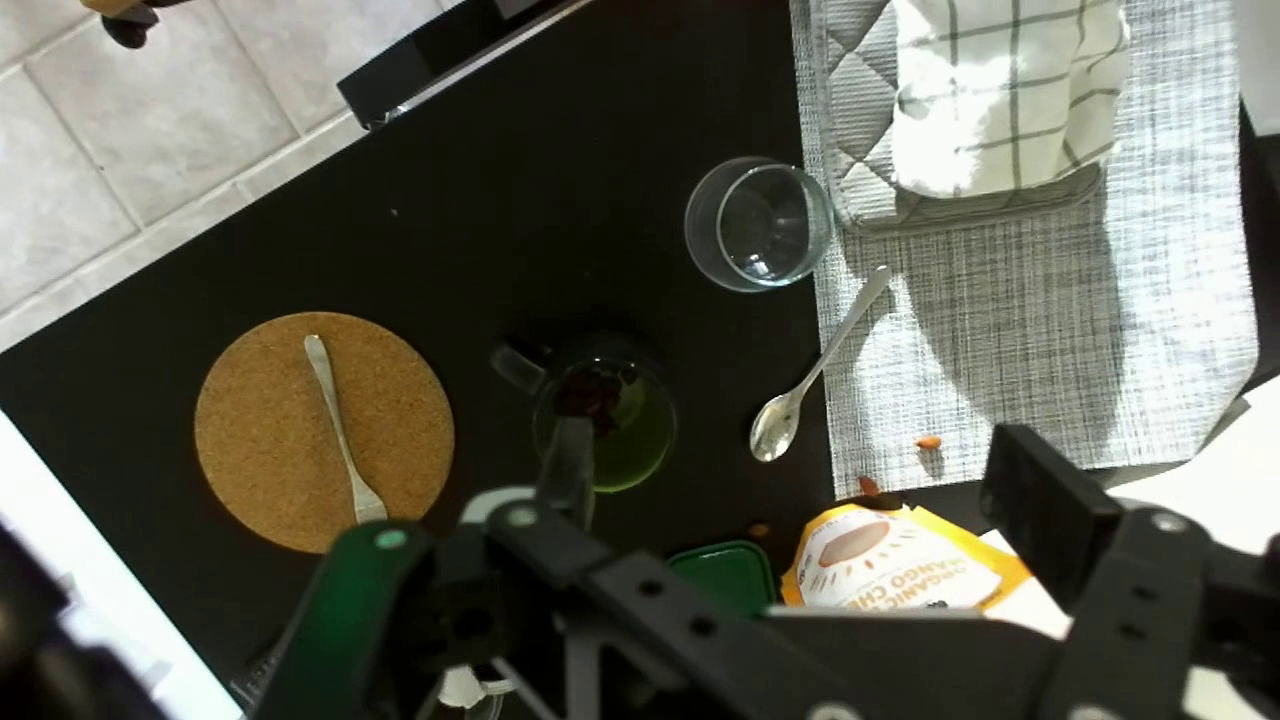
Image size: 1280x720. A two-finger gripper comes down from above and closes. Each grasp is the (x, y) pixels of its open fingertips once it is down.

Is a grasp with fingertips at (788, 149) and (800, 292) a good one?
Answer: Yes

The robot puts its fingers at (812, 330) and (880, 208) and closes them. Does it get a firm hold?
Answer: No

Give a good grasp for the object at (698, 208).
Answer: [[752, 299], [816, 170]]

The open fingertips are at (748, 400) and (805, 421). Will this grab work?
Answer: Yes

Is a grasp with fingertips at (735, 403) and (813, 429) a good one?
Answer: Yes

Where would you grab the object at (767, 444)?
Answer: [[746, 399], [807, 421]]

